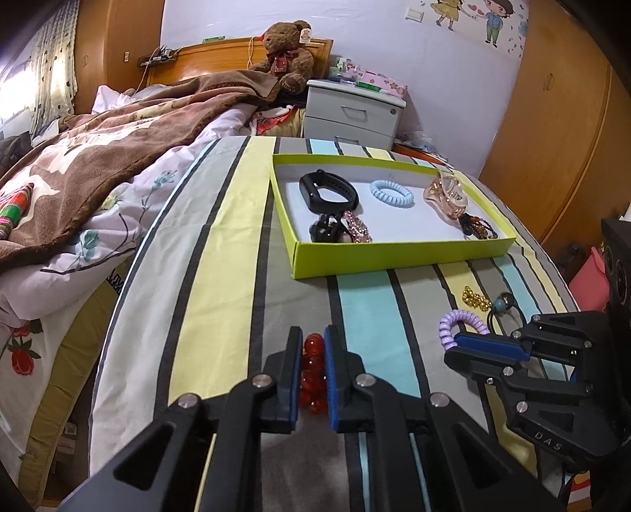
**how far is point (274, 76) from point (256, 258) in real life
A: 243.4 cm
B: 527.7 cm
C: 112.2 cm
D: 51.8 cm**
C

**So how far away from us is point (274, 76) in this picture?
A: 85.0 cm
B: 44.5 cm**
A

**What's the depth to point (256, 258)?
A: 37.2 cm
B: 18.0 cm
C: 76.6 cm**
B

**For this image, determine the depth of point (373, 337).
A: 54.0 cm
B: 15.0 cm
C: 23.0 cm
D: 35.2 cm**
B

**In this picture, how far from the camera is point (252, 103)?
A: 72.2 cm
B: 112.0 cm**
A

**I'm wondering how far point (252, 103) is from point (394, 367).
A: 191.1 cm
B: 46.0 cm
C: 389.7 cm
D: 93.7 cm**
D

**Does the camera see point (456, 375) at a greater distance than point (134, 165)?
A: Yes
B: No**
B

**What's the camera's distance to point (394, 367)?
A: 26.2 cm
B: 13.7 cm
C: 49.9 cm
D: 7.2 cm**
B

